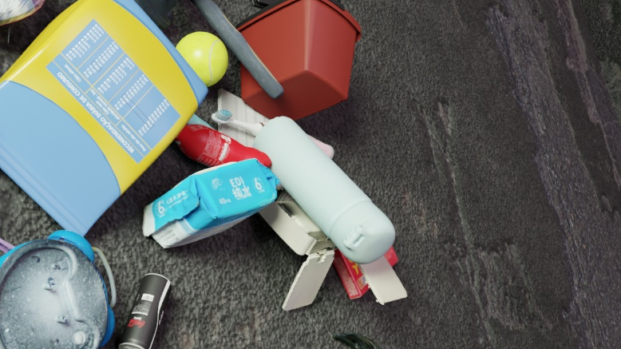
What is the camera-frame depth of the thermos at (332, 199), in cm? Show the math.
Opposite edges: (262, 127), (383, 254)
Physical size across the line of sight ≈ 20.7 cm
Apparent size = √((383 − 262)² + (254 − 127)²) = 175 px
Focal length ≈ 730 px
Distance from the camera = focal length × physical size ÷ apparent size = 730 × 20.7 ÷ 175 = 86.3 cm
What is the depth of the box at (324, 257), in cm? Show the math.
Opposite edges: (261, 211), (406, 296)
Physical size across the line of sight ≈ 20.8 cm
Apparent size = √((406 − 261)² + (296 − 211)²) = 168 px
Distance from the camera = focal length × physical size ÷ apparent size = 730 × 20.8 ÷ 168 = 90.4 cm
